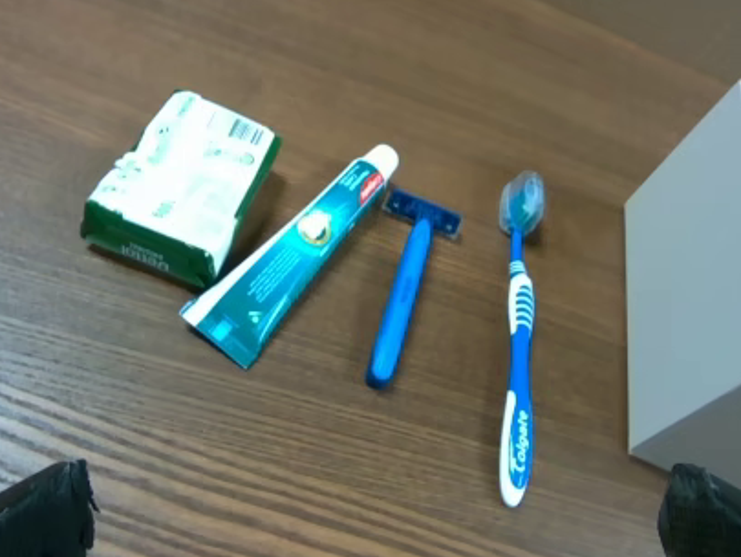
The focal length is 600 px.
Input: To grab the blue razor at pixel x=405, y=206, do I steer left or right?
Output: Right, that's it.
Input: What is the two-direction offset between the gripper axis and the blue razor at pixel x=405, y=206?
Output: Move 0.5 in to the right and 1.1 in down.
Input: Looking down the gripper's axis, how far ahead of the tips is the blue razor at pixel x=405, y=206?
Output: 8.9 in.
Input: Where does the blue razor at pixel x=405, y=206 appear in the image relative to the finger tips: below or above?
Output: The blue razor at pixel x=405, y=206 appears above the finger tips in the image.
